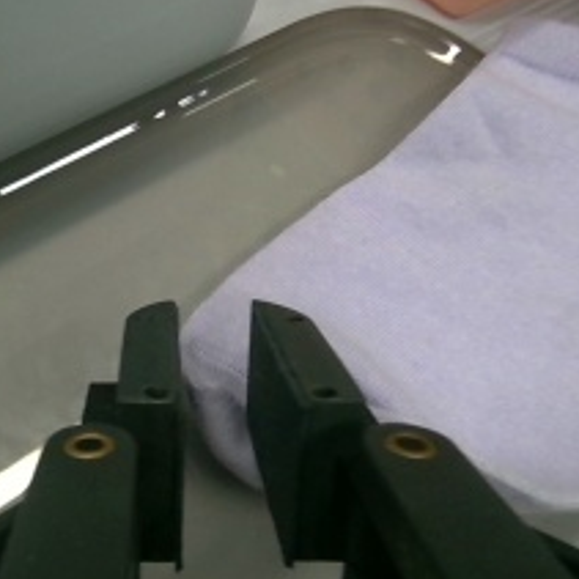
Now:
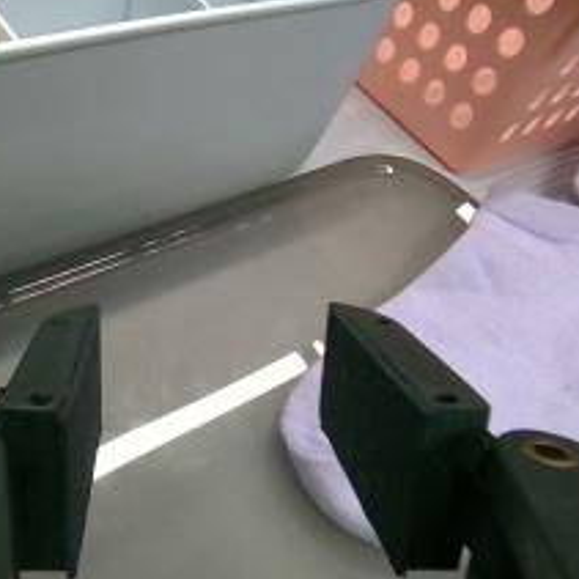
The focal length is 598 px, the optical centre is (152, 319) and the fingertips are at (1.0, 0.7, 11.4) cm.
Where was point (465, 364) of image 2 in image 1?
[451, 257]
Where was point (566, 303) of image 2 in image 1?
out of view
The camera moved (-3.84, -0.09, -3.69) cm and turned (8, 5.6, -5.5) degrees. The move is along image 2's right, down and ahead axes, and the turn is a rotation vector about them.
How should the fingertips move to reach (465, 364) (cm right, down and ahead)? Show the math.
Same point in image 1: (451, 257)
Lens distortion: small
Corrected for the turn = (451, 257) rotated by (-8, -5.6, 5.5) degrees = (381, 366)
Disparity in x = 381 - 465 = -84 px
Pixels from centre = 381 - 152 = 229 px
Depth = (focal length × move right - pixels from centre × move ahead) / disparity = (598 × (-3.84) - 229 × (-3.69)) / (-84) = (-2296.32 - (-845.01)) / (-84) = -1451.31 / (-84) = 17.3 cm
Right of the camera = (x - centre x) × depth / focal length = (465 - 152) × 17.3 / 598 = 9.1 cm
Down from the camera = (y - centre y) × depth / focal length = (364 - 319) × 17.3 / 598 = 1.3 cm
From the fingertips = (right, down, depth) - fingertips = (9.1, 1.3, 17.3) - (1.0, 0.7, 11.4) = (8.1, 0.6, 5.9) cm
Would closing now pinch that exact spot? no
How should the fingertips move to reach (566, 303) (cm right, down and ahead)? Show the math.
Same point in image 1: out of view, so can't triangulate
Depth by eye ≈ 19.7 cm
Right of the camera ≈ 13.8 cm
Down from the camera ≈ -0.5 cm
From the fingertips = (right, down, depth) - fingertips = (13.8, -0.5, 19.7) - (1.0, 0.7, 11.4) = (12.8, -1.2, 8.3) cm
Would closing now pinch that exact spot? no
